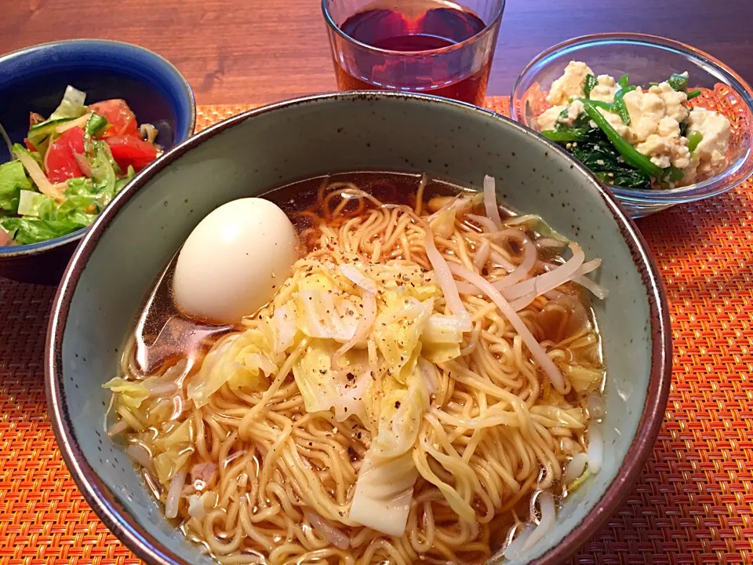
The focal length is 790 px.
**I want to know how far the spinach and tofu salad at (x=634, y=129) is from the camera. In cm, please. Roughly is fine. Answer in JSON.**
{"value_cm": 34}

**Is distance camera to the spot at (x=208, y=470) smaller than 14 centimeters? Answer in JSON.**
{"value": false}

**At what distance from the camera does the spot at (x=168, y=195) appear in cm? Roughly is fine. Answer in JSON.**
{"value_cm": 29}

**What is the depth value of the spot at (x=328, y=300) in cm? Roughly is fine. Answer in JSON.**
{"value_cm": 27}

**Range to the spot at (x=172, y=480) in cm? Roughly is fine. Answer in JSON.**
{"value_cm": 26}

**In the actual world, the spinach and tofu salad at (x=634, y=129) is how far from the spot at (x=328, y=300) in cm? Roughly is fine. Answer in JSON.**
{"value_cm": 16}

